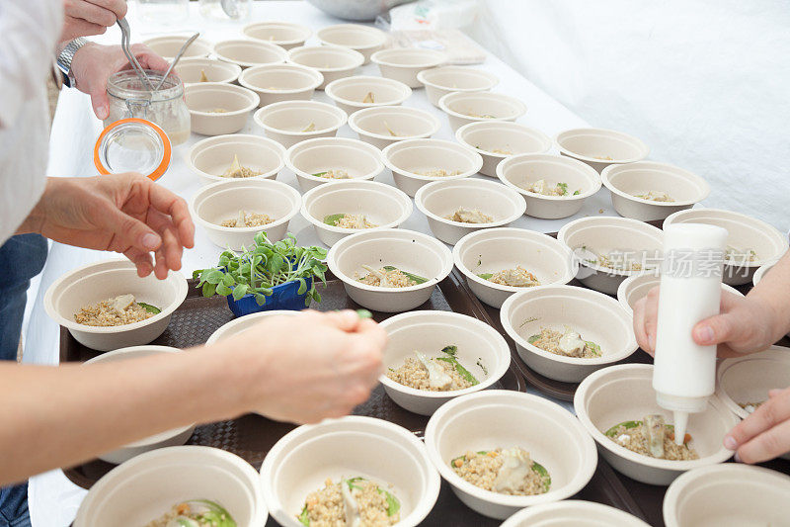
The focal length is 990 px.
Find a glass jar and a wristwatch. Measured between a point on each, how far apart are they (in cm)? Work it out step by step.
Glass jar: pixel (149, 103), depth ≈ 120.4 cm
Wristwatch: pixel (67, 60), depth ≈ 129.4 cm
Gap across the image ≈ 14.7 cm
Depth gap = 129.4 − 120.4 = 9.0 cm
Distance = √(gap across the image² + depth gap²) = √(14.7² + 9.0²) = 17.2 cm
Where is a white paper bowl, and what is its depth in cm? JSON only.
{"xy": [511, 431], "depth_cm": 92.0}
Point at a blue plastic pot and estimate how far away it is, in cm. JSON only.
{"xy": [272, 301], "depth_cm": 99.6}
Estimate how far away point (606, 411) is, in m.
0.941
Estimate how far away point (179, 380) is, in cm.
68.9
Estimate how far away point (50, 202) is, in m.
0.907
